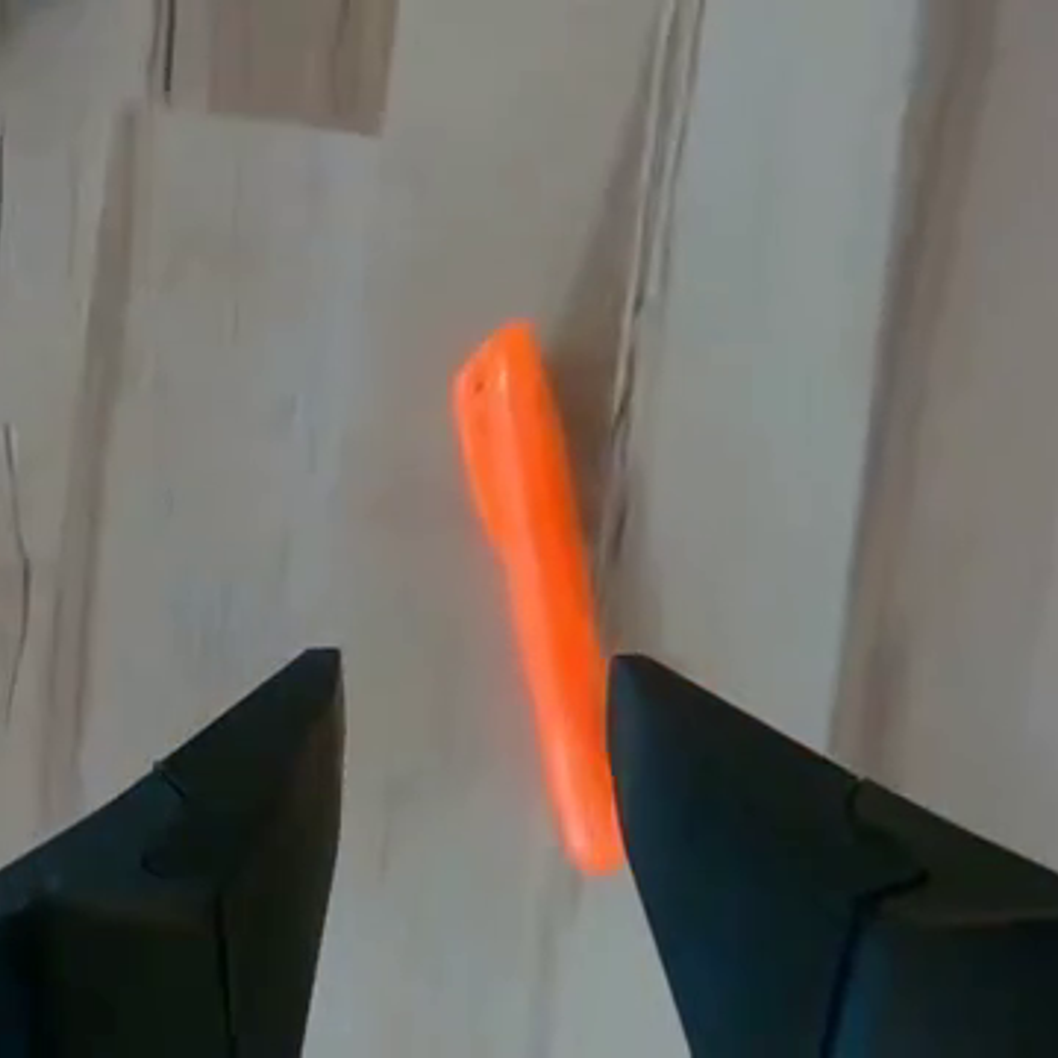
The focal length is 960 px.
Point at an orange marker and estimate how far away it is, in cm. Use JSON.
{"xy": [533, 577], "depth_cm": 13.6}
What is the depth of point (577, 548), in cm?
13.8
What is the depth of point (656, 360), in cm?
14.9
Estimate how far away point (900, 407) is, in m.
0.150
